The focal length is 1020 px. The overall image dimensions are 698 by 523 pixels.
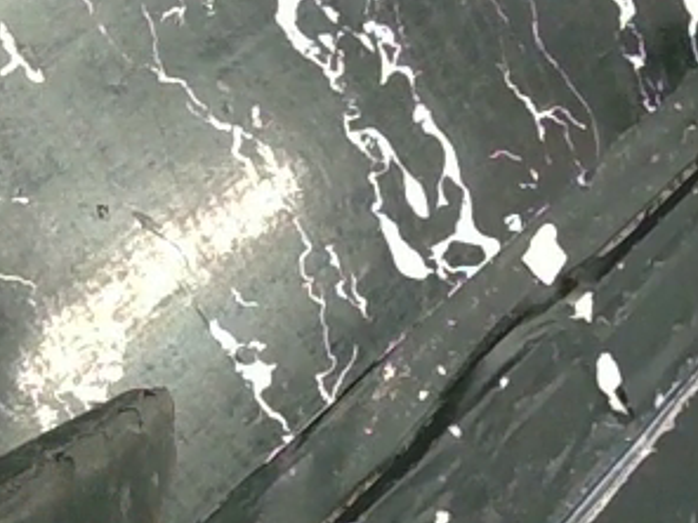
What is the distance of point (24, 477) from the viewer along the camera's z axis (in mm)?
112

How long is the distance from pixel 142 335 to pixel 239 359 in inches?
1.17

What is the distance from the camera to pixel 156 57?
11.53 inches

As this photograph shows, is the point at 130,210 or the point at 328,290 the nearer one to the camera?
the point at 130,210

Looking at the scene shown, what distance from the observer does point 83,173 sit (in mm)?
283

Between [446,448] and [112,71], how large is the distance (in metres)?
0.163

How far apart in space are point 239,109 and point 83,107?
1.75 inches

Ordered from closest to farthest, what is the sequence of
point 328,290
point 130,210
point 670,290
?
point 130,210, point 328,290, point 670,290

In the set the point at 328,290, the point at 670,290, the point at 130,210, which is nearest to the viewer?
the point at 130,210

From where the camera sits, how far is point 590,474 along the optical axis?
382 millimetres

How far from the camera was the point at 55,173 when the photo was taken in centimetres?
27.9

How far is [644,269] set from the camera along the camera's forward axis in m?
0.397

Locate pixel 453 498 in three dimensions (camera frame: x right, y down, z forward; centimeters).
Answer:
(3.7, 8.2, 35.0)

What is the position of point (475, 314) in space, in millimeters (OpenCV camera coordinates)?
(45, 19, 356)

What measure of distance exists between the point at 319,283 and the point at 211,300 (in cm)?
3.6

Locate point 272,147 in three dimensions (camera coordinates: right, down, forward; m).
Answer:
(-0.021, -0.034, 0.310)

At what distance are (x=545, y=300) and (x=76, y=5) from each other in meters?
0.190

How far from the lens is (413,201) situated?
33.7 centimetres

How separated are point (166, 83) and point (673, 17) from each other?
0.217m

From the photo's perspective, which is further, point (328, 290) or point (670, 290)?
point (670, 290)

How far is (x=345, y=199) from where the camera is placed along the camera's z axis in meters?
0.324

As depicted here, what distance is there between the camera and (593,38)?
379 millimetres
